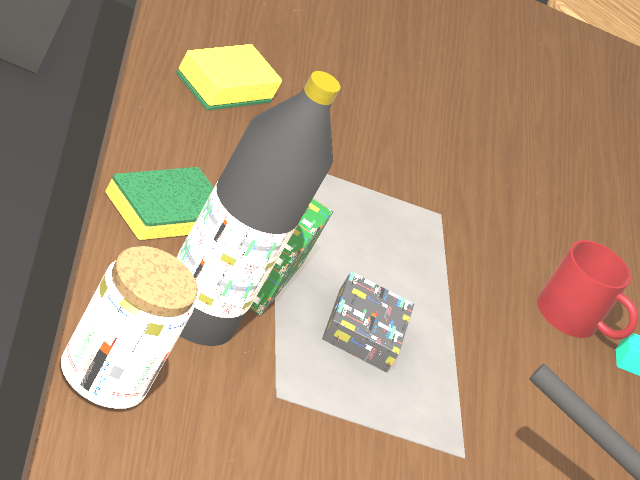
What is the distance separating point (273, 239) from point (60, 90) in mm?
1440

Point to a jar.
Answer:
(129,327)

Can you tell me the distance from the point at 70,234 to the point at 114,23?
1.831 feet

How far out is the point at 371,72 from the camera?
3029 mm

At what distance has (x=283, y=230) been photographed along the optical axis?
7.967ft

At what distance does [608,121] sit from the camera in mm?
3190

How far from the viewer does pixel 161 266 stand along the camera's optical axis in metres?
2.34

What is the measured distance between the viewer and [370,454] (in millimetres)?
2496

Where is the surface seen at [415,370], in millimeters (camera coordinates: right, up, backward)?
(99, -135, -2627)

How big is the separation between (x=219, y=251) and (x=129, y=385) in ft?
0.56

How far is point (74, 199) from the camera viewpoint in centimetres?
362.8

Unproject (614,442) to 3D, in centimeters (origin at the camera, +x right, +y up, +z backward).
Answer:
(29.1, -20.0, -250.7)

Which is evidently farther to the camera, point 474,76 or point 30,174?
point 30,174

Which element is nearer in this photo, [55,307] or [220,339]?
[220,339]

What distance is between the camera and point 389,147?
292.4cm

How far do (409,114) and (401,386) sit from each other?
49.9 centimetres

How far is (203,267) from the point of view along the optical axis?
245.7cm

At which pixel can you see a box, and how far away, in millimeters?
[368, 321], 2605 millimeters

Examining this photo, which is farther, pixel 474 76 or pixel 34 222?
pixel 34 222
